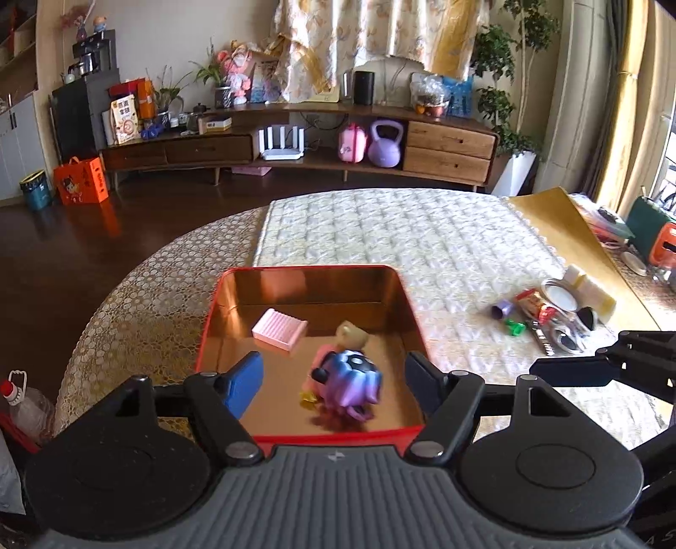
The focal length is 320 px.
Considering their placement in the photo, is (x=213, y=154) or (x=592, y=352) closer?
(x=592, y=352)

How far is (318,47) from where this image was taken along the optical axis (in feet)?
4.619

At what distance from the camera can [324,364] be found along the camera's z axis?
247 mm

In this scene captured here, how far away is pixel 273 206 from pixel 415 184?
1.366 m

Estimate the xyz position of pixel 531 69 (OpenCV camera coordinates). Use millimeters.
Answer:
(1145, -1236, 1263)

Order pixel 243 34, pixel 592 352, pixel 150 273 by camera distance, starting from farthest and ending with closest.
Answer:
1. pixel 243 34
2. pixel 150 273
3. pixel 592 352

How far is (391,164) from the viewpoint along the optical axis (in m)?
1.630

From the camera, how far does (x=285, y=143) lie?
1.753 meters

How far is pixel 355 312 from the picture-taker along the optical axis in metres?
0.350

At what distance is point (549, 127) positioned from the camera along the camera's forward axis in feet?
4.651

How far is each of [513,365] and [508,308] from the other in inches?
3.12

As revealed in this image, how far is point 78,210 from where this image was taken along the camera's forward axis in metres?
1.621

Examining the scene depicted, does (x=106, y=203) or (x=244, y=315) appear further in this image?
(x=106, y=203)

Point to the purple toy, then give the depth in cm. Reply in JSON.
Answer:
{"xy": [352, 380], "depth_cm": 22.8}

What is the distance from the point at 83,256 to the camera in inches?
49.01

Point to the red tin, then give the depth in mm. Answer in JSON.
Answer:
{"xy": [230, 278], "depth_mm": 312}

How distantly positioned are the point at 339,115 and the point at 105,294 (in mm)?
1630

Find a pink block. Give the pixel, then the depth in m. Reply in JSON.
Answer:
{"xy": [279, 330], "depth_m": 0.316}

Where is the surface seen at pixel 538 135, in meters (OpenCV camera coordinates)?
(1.260, -0.904, 1.507)
